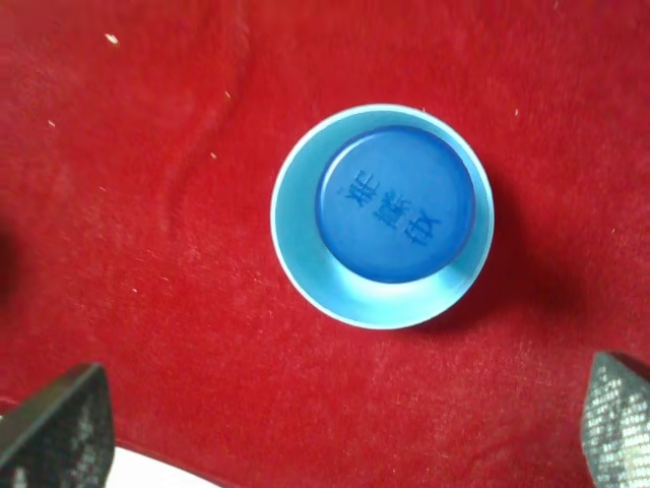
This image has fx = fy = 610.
Work out how the tool tip must move in its own frame to touch the blue cap at column 395, row 202. Round it. Answer: 2 centimetres right, 1 centimetre up and 8 centimetres forward.
